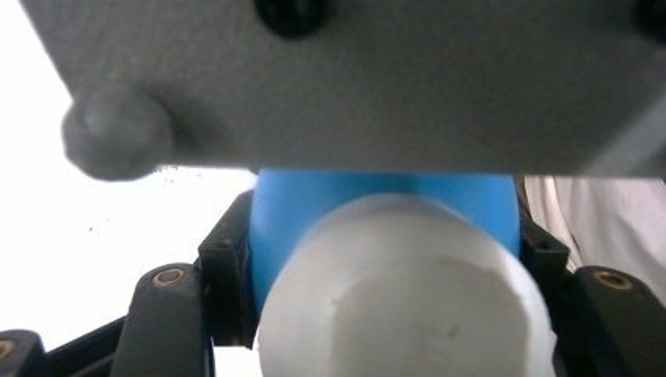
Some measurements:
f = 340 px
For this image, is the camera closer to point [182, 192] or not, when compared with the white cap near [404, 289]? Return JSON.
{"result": false}
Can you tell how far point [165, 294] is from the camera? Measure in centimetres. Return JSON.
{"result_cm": 6.6}
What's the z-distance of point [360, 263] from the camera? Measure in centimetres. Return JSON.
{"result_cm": 5.3}
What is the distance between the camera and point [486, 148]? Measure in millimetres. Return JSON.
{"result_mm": 41}
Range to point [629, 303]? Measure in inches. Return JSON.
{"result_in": 2.5}
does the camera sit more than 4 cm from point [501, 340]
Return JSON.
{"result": true}
